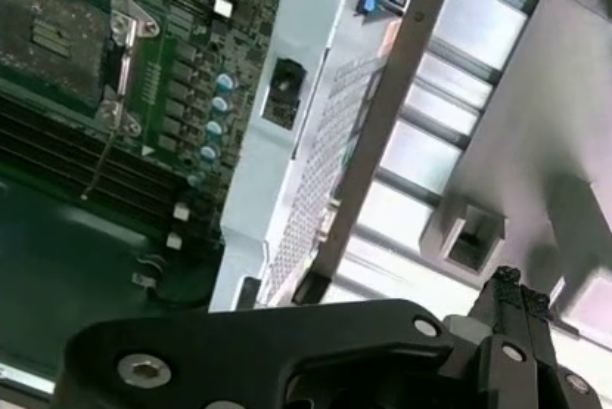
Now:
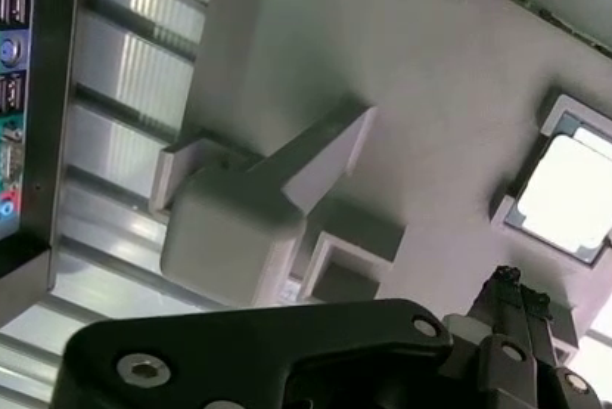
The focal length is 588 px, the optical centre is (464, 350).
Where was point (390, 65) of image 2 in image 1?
[610, 155]
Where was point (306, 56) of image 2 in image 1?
[549, 148]
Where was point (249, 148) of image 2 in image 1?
[494, 210]
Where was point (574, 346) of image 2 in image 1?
out of view
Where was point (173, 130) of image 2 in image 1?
[435, 196]
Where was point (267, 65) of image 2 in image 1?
[520, 153]
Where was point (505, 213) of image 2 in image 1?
out of view
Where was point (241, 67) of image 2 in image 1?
[500, 154]
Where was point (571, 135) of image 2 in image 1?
out of view
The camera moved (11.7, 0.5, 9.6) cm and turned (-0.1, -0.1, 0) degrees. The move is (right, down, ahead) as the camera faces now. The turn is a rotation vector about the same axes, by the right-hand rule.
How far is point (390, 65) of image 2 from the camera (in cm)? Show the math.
Same point in image 1: (610, 155)
Lens distortion: small
Corrected for the turn = (610, 155) rotated by (0.1, 0.1, 0) degrees = (611, 154)
Disparity in x = 611 - 390 = 221 px
Pixels from centre = 611 - 464 = 147 px
Depth = (focal length · move right - pixels from centre · move ahead) / disparity = (588 · 11.7 - 147 · 9.6) / 221 = (6879.6 - 1411.2) / 221 = 5468.4 / 221 = 24.7 cm
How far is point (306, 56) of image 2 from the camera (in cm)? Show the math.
Same point in image 1: (549, 148)
Lens distortion: small
Corrected for the turn = (549, 148) rotated by (0.1, 0.1, 0) degrees = (550, 147)
Disparity in x = 550 - 306 = 244 px
Pixels from centre = 550 - 464 = 86 px
Depth = (focal length · move right - pixels from centre · move ahead) / disparity = (588 · 11.7 - 86 · 9.6) / 244 = (6879.6 - 825.6) / 244 = 6054 / 244 = 24.8 cm
